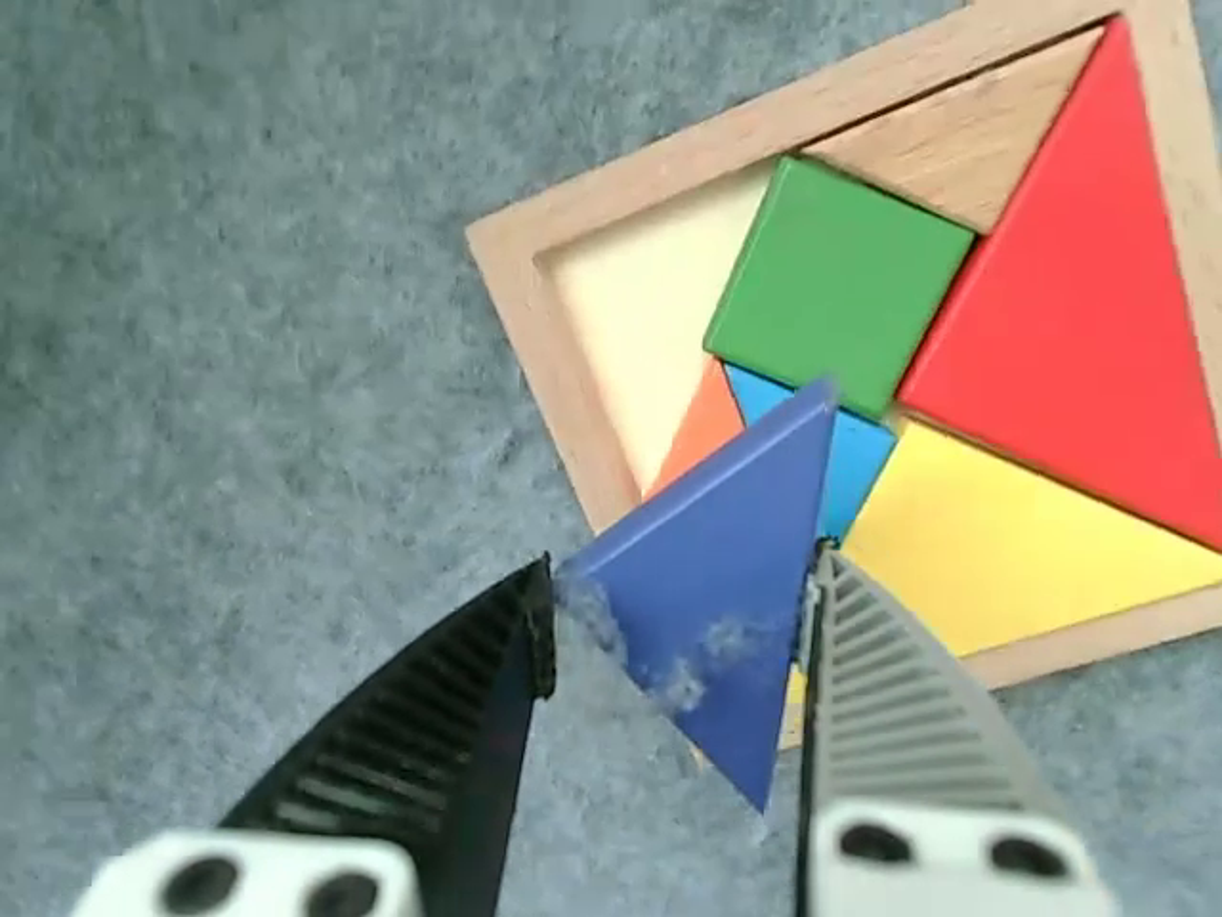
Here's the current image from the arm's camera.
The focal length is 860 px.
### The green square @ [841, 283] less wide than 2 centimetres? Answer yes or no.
no

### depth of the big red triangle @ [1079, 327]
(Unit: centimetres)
14.8 centimetres

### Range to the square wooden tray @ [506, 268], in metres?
0.157 metres

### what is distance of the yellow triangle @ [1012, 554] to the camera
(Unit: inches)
6.4 inches

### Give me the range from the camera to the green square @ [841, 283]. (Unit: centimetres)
14.9 centimetres

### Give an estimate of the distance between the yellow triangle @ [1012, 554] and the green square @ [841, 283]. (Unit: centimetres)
6.1 centimetres

